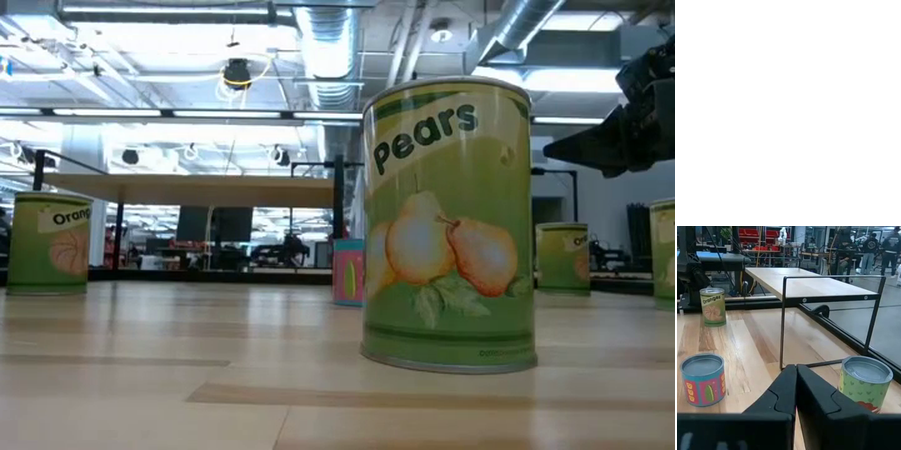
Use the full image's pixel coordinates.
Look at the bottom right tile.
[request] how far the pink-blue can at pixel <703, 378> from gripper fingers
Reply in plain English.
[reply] Estimated at 21.7 cm.
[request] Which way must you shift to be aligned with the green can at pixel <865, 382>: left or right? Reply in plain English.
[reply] Confirmed: right.
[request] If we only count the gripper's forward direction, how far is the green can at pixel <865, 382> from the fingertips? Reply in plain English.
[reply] Estimated 11.9 cm.
